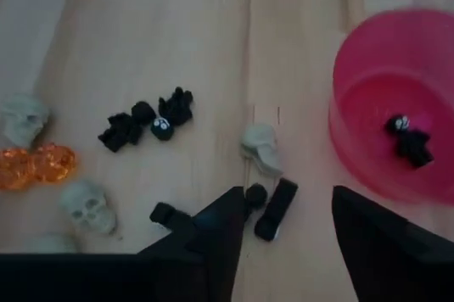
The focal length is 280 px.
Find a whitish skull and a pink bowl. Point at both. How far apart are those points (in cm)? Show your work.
Whitish skull: at (83, 203), depth ~ 14.0 cm
Pink bowl: at (428, 68), depth ~ 18.7 cm
Offset across the image ~ 22.1 cm
Depth offset = 18.7 - 14.0 = 4.7 cm
Distance = sqrt(offset across the image**2 + depth offset**2) = sqrt(22.1**2 + 4.7**2) = 22.6 cm
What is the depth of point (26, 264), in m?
0.036
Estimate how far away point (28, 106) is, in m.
0.159
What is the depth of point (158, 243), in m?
0.064
